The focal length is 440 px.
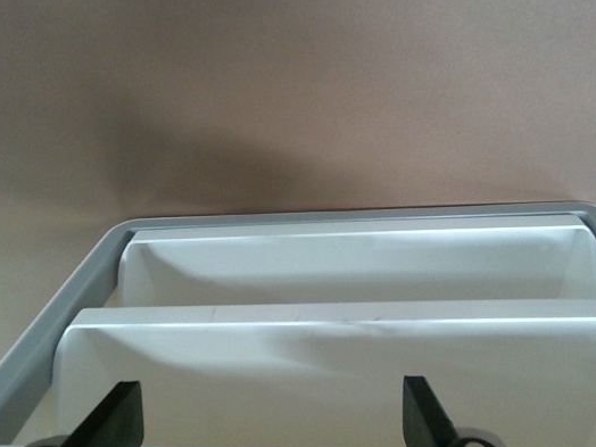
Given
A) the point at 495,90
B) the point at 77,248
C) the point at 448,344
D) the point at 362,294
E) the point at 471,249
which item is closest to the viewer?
the point at 448,344

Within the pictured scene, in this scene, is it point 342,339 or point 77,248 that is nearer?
point 342,339

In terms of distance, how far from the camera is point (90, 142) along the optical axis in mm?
246

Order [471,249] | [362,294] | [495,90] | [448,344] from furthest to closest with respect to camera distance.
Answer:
[362,294]
[471,249]
[495,90]
[448,344]

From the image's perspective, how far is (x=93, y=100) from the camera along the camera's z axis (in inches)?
9.12

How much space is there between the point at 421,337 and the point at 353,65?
0.419ft

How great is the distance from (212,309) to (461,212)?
14.0 cm

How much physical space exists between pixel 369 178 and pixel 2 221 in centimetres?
23.5

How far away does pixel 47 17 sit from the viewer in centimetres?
21.0

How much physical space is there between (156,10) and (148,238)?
0.122 m

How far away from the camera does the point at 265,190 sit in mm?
252

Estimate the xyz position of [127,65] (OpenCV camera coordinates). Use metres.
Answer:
(-0.085, -0.079, 0.219)

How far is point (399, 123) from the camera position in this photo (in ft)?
0.731

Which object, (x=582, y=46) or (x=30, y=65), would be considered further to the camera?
(x=30, y=65)

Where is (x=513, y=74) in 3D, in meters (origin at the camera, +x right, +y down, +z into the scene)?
(0.101, -0.070, 0.204)

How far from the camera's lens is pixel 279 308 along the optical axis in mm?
192

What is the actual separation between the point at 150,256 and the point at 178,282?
2.2 cm

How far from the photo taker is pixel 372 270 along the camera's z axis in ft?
0.802

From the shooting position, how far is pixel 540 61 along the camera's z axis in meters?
0.200

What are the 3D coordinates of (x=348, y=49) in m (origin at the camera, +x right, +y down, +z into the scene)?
(0.024, -0.081, 0.205)

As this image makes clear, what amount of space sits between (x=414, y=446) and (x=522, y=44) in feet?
0.573

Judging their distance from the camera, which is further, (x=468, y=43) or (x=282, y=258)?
(x=282, y=258)

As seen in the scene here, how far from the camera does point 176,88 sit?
8.81 inches
